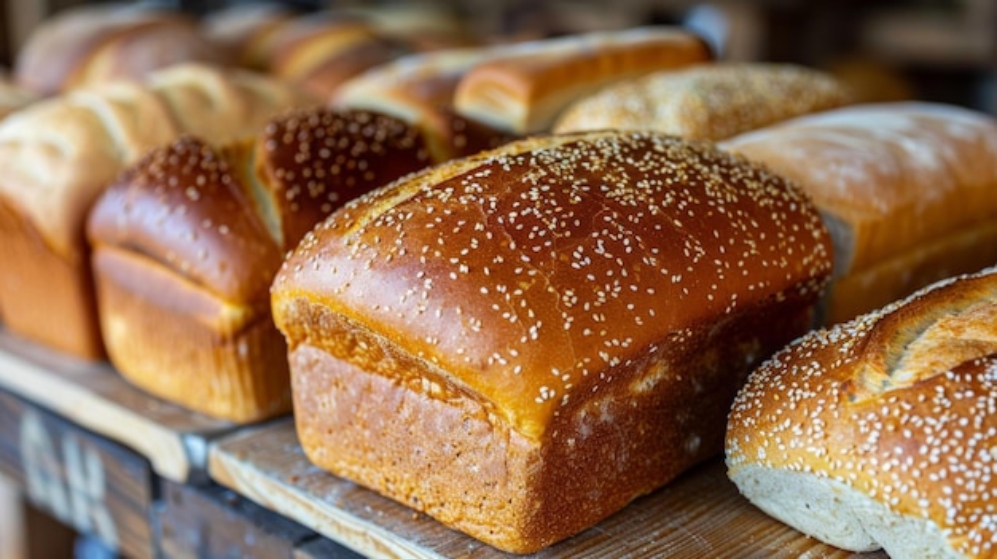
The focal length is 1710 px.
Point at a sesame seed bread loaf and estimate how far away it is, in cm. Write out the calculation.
Location: (543, 324)
Endpoints: (295, 405), (825, 238)
Span in the image = √((825 − 295)² + (405 − 238)²) = 556 px
Actual span ≈ 21.0 cm
Distance from the camera = focal length × actual span / span in the image = 1710 × 21.0 / 556 = 64.6 cm
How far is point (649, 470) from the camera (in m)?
0.670
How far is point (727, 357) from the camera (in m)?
0.692
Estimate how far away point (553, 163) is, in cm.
67.8
